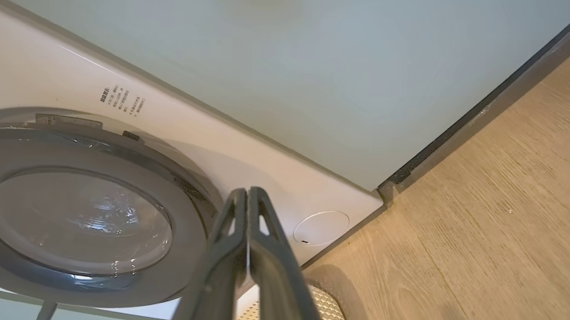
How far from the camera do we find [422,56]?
393 millimetres

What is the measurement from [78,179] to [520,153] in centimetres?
66.1

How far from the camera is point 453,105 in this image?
18.19 inches

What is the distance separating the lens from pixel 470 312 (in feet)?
1.44

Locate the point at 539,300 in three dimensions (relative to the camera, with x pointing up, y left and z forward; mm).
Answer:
(-177, -320, 394)

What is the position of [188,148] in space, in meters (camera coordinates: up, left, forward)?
(0.015, 0.134, 0.395)

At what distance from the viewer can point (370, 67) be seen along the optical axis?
1.261ft

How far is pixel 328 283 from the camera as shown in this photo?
2.083 ft

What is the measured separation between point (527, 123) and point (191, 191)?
20.79 inches

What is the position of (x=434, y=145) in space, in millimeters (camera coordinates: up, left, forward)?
(23, -244, 516)

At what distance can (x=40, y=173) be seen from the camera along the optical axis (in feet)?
1.19

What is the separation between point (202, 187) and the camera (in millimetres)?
411

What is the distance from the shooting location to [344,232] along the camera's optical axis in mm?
618

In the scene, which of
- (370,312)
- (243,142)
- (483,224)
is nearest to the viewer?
(243,142)

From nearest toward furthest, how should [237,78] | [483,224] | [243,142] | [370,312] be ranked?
[237,78]
[243,142]
[483,224]
[370,312]

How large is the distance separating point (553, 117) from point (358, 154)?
11.63 inches

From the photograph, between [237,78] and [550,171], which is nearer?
[237,78]

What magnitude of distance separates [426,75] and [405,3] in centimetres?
10.8

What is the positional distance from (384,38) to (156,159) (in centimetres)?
31.3

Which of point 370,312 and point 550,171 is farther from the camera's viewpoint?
point 370,312

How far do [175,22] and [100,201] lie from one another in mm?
309

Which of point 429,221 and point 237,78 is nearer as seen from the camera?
point 237,78

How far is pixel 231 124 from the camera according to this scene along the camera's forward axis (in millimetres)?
387
